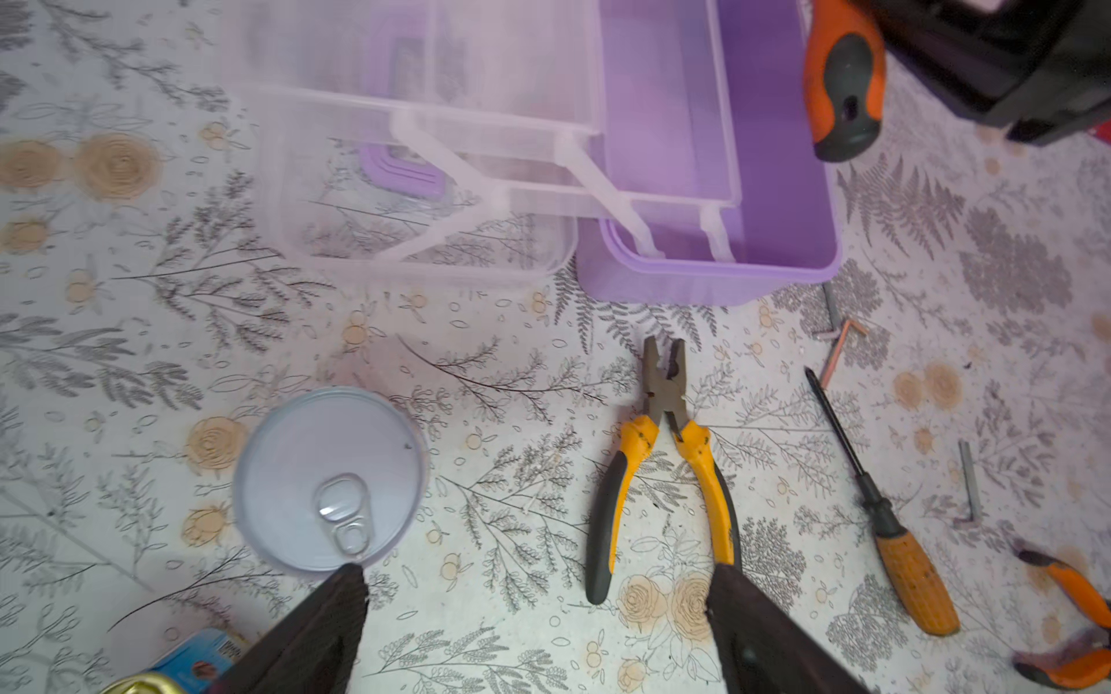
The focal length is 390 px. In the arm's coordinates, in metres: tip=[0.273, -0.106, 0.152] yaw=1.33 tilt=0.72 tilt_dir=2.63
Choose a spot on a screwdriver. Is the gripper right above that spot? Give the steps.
Screwdriver: at (920, 589)
Going straight down, the gripper lands at: (480, 510)
Offset right in the image ~ 0.302 m
Offset up in the image ~ -0.057 m
Image right, in the arm's axes = (cos(yaw), sin(yaw)) = (cos(1.33), sin(1.33)) = (0.238, 0.971)
Image up, in the arm's axes = (-sin(yaw), cos(yaw)) = (-0.971, 0.238)
Move = offset right * image right + offset up * image up = 0.302 * (0.238, 0.971) + (-0.057) * (-0.971, 0.238) = (0.127, 0.280) m
New position = tip + move = (0.273, -0.106) + (0.127, 0.280) = (0.400, 0.174) m
Length of the move = sqrt(0.127**2 + 0.280**2) = 0.307 m
Lined up (within 0.02 m)? 0.307 >= 0.02, so no
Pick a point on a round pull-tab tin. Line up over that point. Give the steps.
Round pull-tab tin: at (330, 483)
Going straight down, the gripper lands at: (480, 510)
Offset right in the image ~ -0.070 m
Offset up in the image ~ 0.020 m
Image right, in the arm's axes = (cos(yaw), sin(yaw)) = (cos(1.33), sin(1.33)) = (0.238, 0.971)
Image up, in the arm's axes = (-sin(yaw), cos(yaw)) = (-0.971, 0.238)
Move = offset right * image right + offset up * image up = -0.070 * (0.238, 0.971) + 0.020 * (-0.971, 0.238) = (-0.036, -0.063) m
New position = tip + move = (0.273, -0.106) + (-0.036, -0.063) = (0.237, -0.169) m
Length of the move = sqrt((-0.036)**2 + (-0.063)**2) = 0.073 m
Lined up before the move (within 0.02 m)? 0.073 >= 0.02, so no
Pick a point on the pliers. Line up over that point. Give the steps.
Pliers: at (665, 388)
Going straight down, the gripper lands at: (480, 510)
Offset right in the image ~ 0.119 m
Offset up in the image ~ 0.069 m
Image right, in the arm's axes = (cos(yaw), sin(yaw)) = (cos(1.33), sin(1.33)) = (0.238, 0.971)
Image up, in the arm's axes = (-sin(yaw), cos(yaw)) = (-0.971, 0.238)
Move = offset right * image right + offset up * image up = 0.119 * (0.238, 0.971) + 0.069 * (-0.971, 0.238) = (-0.039, 0.132) m
New position = tip + move = (0.273, -0.106) + (-0.039, 0.132) = (0.234, 0.026) m
Length of the move = sqrt((-0.039)**2 + 0.132**2) = 0.138 m
Lined up before the move (within 0.02 m)? 0.138 >= 0.02, so no
